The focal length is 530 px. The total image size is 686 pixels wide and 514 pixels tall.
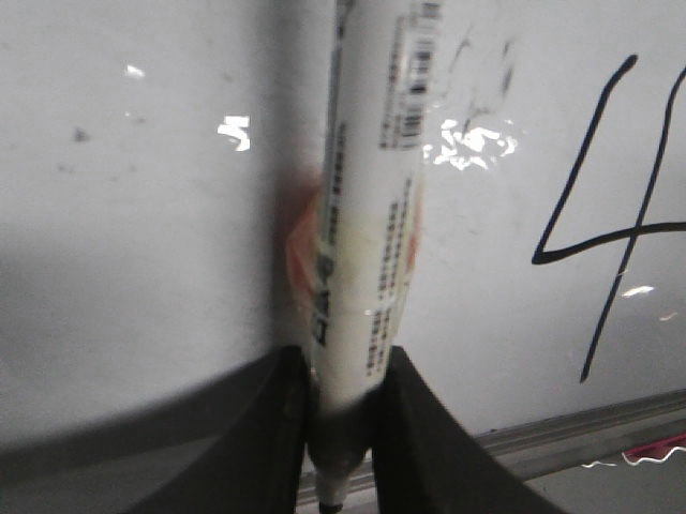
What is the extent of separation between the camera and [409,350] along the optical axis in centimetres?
14.4

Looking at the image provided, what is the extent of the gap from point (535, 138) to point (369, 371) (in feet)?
0.244

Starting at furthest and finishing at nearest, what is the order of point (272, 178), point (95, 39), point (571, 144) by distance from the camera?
point (571, 144), point (272, 178), point (95, 39)

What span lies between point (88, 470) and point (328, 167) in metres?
0.087

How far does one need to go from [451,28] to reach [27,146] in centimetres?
8.5

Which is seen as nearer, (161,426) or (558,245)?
(161,426)

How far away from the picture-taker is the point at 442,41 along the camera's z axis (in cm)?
11.4

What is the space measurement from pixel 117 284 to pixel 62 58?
1.68 inches

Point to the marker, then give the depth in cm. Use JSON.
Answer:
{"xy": [369, 245], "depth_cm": 8.9}

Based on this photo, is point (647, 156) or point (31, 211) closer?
point (31, 211)

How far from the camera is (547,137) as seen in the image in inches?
5.34

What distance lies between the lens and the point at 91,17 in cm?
8.7

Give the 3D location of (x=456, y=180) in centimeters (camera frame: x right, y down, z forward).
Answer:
(2.7, -1.4, 12.9)

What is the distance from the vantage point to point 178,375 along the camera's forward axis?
118 mm

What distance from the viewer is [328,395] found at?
103 millimetres

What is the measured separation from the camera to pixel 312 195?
113 millimetres

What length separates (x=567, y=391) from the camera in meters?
0.181

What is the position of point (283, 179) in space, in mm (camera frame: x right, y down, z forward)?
(-13, -12, 110)
